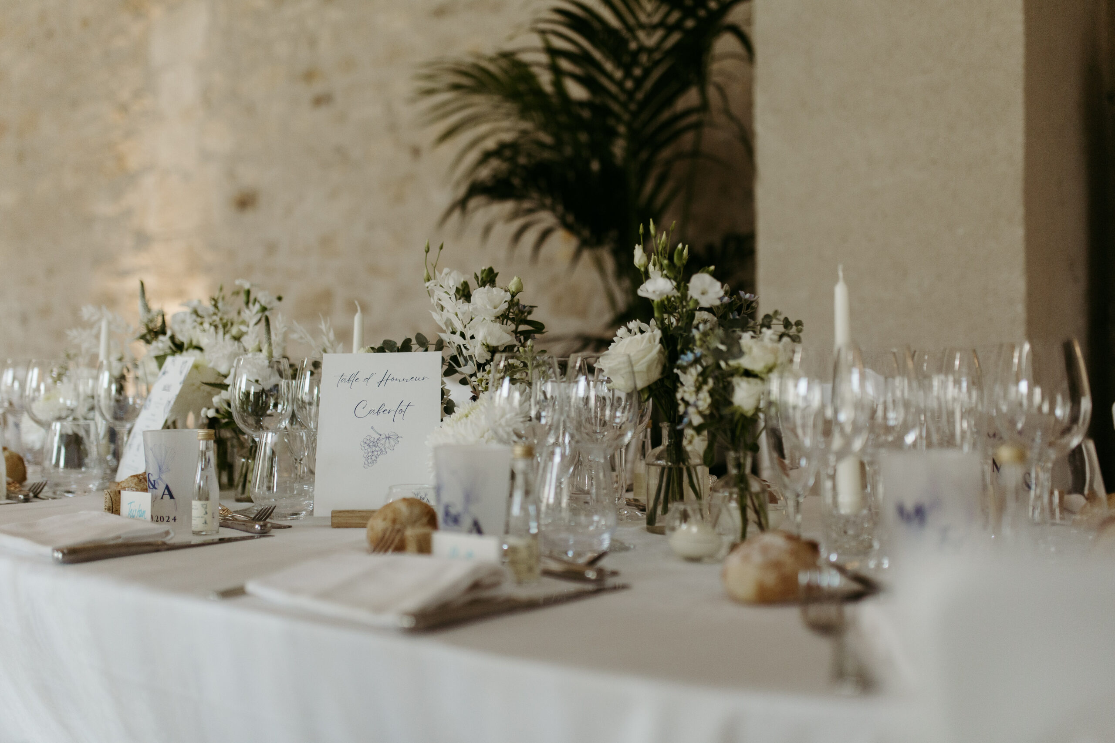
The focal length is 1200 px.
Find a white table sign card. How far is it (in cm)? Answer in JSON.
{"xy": [373, 425], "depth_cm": 151.9}
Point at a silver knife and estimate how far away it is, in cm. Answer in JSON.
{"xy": [133, 549], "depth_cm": 122.6}
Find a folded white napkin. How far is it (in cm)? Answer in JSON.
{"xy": [376, 586], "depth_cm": 101.7}
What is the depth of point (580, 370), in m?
1.317
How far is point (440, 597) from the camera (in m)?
0.979
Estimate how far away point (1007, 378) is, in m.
1.194
